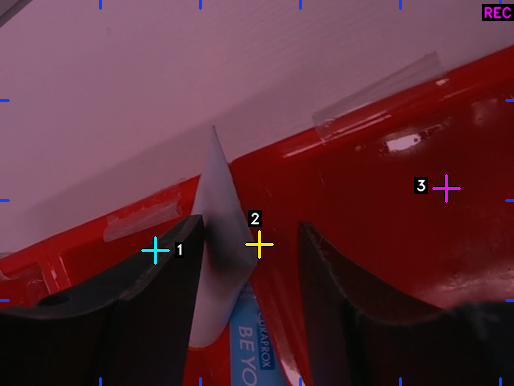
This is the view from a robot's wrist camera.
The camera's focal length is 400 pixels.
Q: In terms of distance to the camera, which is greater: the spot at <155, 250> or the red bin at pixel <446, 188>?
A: From the camera's viewpoint, the farther of the spot at <155, 250> and the red bin at pixel <446, 188> is the red bin at pixel <446, 188>.
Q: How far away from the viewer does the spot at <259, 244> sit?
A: The spot at <259, 244> appears at a camera distance of 6.3 inches.
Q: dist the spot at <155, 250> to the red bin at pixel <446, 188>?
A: distance from the spot at <155, 250> to the red bin at pixel <446, 188> is roughly 6.0 inches
